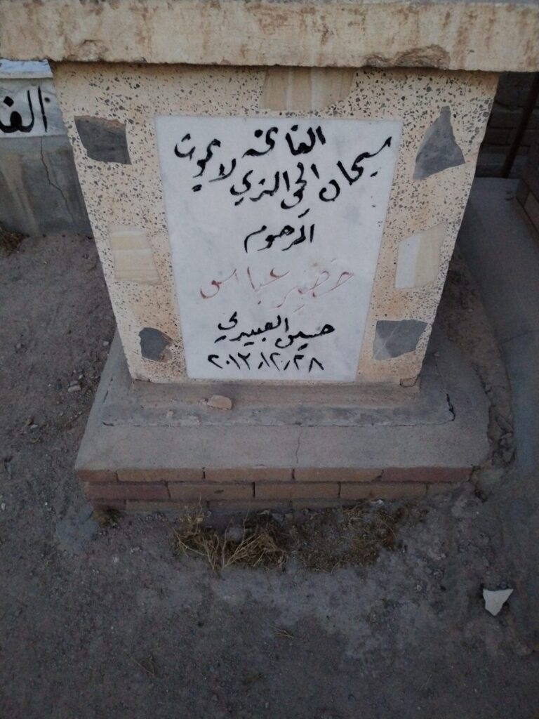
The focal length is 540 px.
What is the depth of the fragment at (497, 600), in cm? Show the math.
Endpoints: (482, 591), (513, 591)
Real span ≈ 7.9 cm
Apparent span = 513 − 482 = 31 px
Depth = focal length × real span ÷ apparent span = 540 × 7.9 ÷ 31 = 137.6 cm
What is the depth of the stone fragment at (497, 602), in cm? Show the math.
Endpoints: (482, 592), (512, 592)
Real span ≈ 7.8 cm
Apparent span = 512 − 482 = 30 px
Depth = focal length × real span ÷ apparent span = 540 × 7.8 ÷ 30 = 140.4 cm
